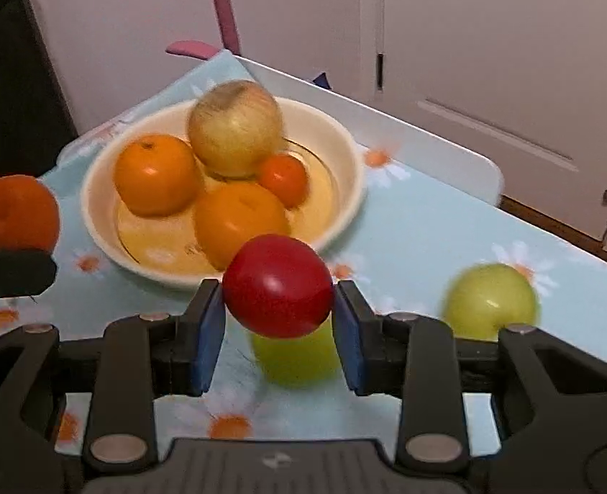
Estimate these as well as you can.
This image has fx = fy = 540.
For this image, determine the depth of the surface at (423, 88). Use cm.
140.6 centimetres.
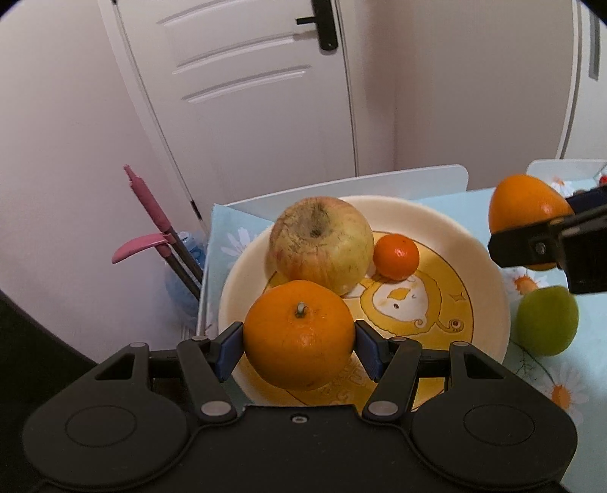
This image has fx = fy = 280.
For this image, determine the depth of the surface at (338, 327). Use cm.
12.9 centimetres.
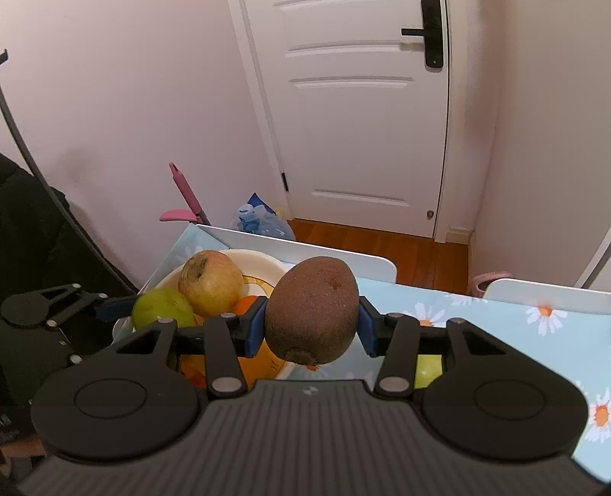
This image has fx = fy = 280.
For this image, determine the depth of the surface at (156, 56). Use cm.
64.8 centimetres.
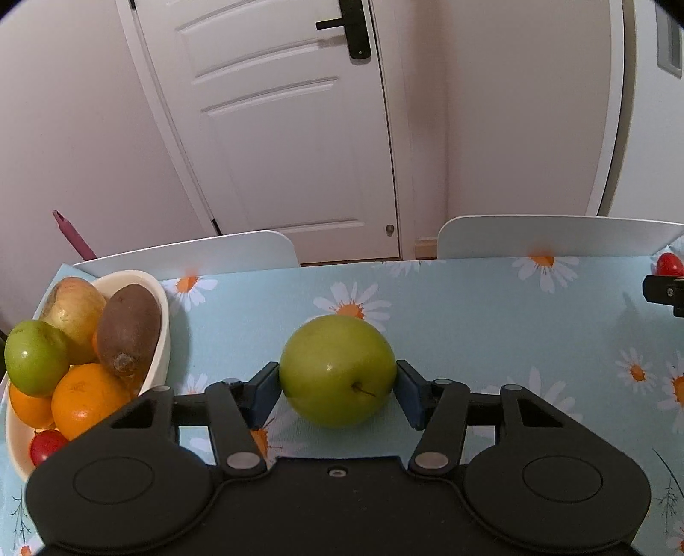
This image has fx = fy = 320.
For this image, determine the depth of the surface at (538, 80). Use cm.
27.3 centimetres.
